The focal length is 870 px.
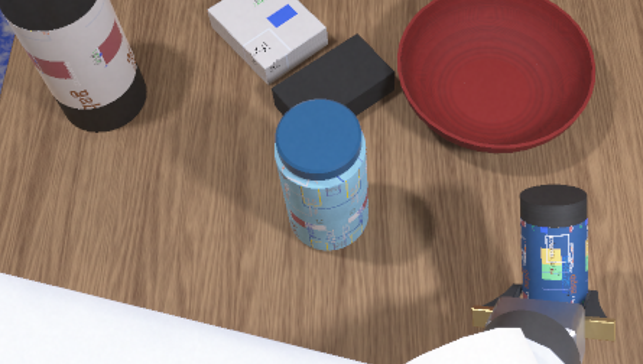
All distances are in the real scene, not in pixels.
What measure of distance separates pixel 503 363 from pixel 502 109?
1.341 feet

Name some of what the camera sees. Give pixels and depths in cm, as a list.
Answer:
- bowl (496, 68): 78.9 cm
- box (268, 28): 79.7 cm

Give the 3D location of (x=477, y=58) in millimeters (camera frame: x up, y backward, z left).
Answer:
(115, -795, -146)

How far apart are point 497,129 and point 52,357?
0.529 meters

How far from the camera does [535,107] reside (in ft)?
2.514

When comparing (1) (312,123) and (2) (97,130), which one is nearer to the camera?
(1) (312,123)

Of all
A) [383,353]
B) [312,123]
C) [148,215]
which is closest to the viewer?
[312,123]

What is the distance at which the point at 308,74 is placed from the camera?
30.15 inches

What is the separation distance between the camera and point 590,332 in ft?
1.753

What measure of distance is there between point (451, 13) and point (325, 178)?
26.5cm

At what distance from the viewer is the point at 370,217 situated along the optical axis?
2.408 feet

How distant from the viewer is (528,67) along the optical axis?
0.786 metres

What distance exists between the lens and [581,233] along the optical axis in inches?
22.07

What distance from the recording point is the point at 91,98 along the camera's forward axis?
74.1 cm

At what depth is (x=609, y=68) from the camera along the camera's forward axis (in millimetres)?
786

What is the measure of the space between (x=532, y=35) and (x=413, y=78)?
123 mm

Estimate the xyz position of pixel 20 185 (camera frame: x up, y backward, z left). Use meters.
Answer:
(-0.002, -0.770, 0.257)

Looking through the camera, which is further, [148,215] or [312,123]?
[148,215]
